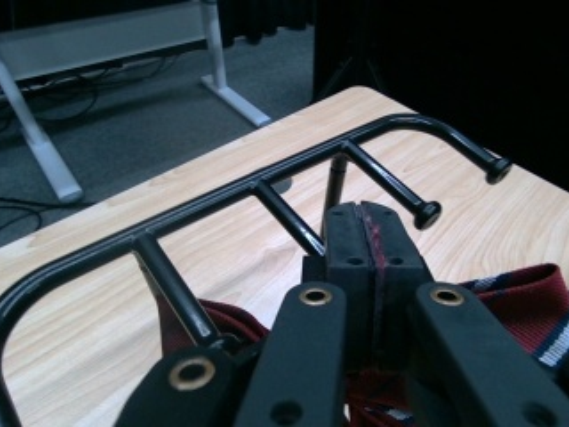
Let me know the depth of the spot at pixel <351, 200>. Its depth is about 40.6 centimetres.
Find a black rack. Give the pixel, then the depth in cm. <237, 189>, 14.2 centimetres
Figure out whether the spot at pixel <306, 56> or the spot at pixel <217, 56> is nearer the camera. the spot at pixel <217, 56>
